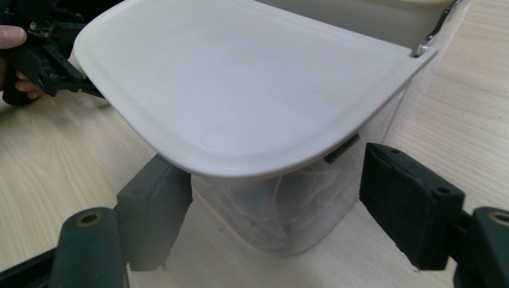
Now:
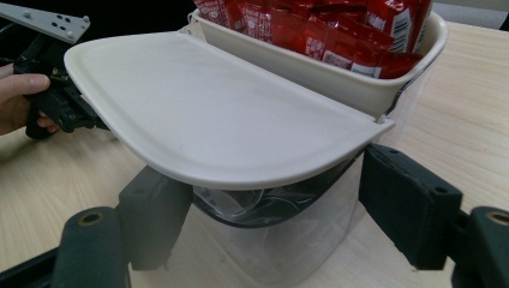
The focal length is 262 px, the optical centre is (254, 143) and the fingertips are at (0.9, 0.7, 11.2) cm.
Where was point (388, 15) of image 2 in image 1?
out of view
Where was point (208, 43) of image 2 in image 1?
out of view
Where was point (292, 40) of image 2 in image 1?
out of view
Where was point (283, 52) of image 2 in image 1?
out of view
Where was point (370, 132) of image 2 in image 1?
[406, 72]
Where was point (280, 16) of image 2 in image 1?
out of view
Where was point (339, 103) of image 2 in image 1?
[366, 38]
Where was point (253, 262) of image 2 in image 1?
[259, 223]
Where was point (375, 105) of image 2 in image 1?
[414, 31]
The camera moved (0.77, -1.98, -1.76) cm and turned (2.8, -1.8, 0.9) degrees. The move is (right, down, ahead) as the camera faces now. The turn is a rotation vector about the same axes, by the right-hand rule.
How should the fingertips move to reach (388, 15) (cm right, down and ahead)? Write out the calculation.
Same point in image 1: out of view, so can't triangulate
Estimated depth ≈ 11.0 cm
Right of the camera = (x − centre x) × depth ÷ focal length = (388 − 254) × 11.0 ÷ 262 = 5.6 cm
Down from the camera = (y − centre y) × depth ÷ focal length = (15 − 143) × 11.0 ÷ 262 = -5.4 cm
Offset = (right, down, depth) − fingertips = (5.6, -5.4, 11.0) − (0.9, 0.7, 11.2) = (4.7, -6.1, -0.2) cm
Is that point where the fingertips would close? no
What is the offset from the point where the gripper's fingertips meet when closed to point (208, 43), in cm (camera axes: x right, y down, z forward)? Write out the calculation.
Same point in image 1: out of view, so can't triangulate
Estimated depth ≈ 18.4 cm
Right of the camera = (x − centre x) × depth ÷ focal length = (208 − 254) × 18.4 ÷ 262 = -3.2 cm
Down from the camera = (y − centre y) × depth ÷ focal length = (43 − 143) × 18.4 ÷ 262 = -7.0 cm
Offset = (right, down, depth) − fingertips = (-3.2, -7.0, 18.4) − (0.9, 0.7, 11.2) = (-4.1, -7.7, 7.2) cm
Is that point where the fingertips would close? no
